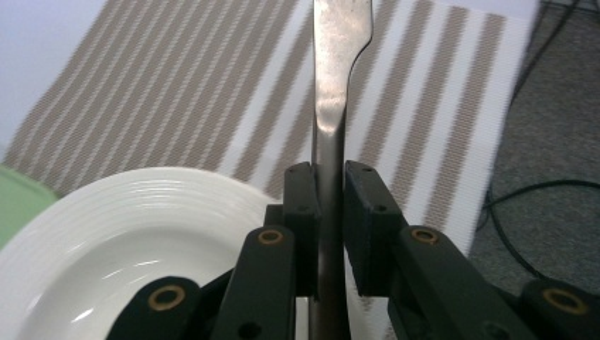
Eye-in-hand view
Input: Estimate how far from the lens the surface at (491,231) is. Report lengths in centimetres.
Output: 77.3 cm
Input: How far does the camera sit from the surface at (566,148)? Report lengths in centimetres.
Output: 79.7 cm
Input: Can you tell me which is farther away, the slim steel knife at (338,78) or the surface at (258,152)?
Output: the surface at (258,152)
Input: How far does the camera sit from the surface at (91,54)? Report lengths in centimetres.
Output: 23.2 cm
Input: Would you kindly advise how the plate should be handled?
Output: Gently by the rim, keeping it level.
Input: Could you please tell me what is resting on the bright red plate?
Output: The plate is actually white.
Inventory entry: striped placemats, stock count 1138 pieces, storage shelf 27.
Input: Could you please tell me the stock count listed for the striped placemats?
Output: The listed stock count is 1138 pieces.
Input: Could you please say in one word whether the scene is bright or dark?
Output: Bright
